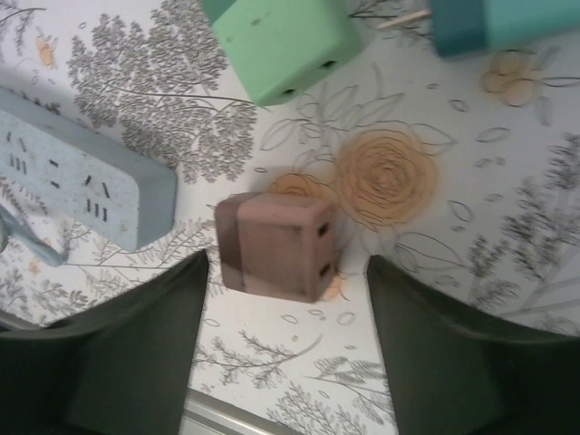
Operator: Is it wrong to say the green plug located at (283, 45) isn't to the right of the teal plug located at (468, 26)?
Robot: No.
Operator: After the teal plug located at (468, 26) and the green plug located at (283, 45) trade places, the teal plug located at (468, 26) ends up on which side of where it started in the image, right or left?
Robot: Left.
